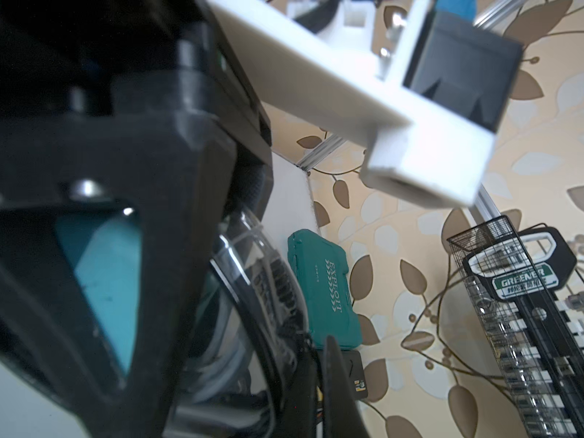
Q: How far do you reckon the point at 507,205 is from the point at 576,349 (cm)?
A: I'd say 28.2 cm.
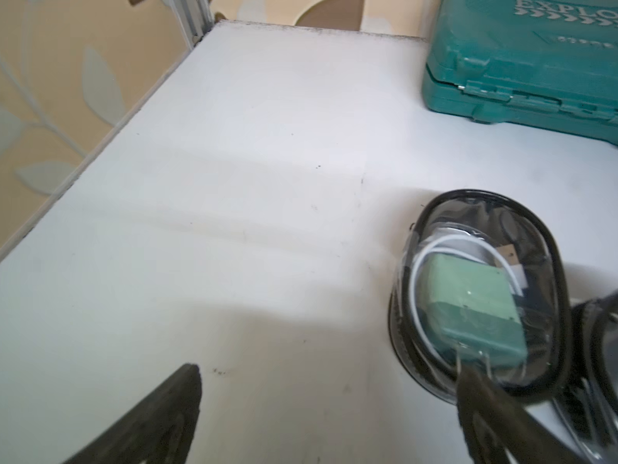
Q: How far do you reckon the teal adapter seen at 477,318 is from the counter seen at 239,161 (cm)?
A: I'd say 19.3 cm.
